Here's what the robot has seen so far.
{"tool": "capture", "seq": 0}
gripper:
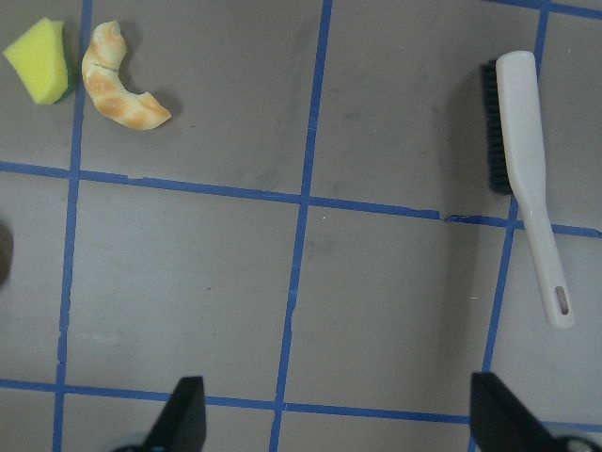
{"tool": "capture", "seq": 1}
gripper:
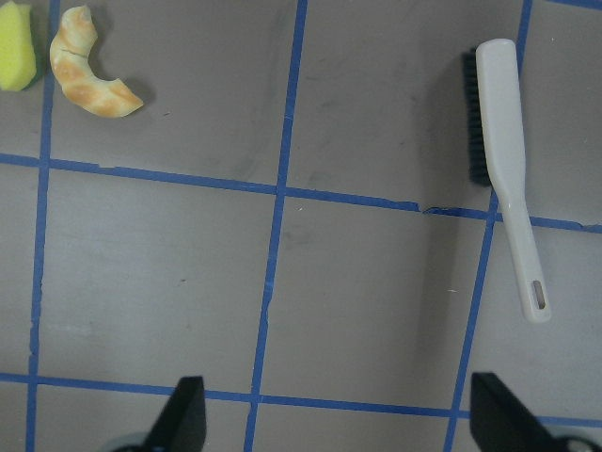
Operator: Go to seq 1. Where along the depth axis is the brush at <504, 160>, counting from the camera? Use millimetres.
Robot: 430 millimetres
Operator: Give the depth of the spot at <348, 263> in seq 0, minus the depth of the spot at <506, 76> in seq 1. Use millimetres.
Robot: 69 millimetres
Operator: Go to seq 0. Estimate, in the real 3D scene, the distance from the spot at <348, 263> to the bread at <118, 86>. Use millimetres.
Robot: 305 millimetres
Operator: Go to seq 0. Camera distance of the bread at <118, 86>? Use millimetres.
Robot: 437 millimetres
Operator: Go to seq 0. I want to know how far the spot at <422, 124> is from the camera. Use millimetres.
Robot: 479 millimetres
